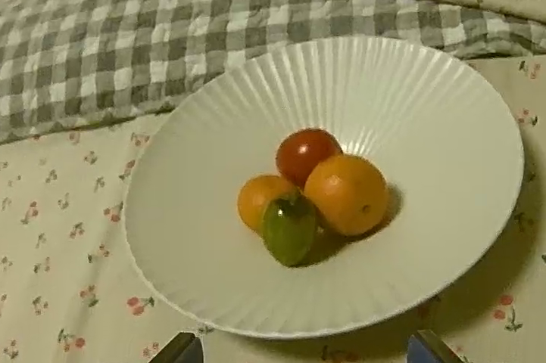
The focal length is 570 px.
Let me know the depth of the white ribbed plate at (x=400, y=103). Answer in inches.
13.0 inches
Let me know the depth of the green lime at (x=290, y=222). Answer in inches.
10.6 inches
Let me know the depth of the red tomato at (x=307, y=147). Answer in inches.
12.0 inches
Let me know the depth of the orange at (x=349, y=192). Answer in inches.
10.9 inches
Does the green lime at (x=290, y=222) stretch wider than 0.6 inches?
Yes
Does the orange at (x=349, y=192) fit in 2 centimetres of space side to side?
No
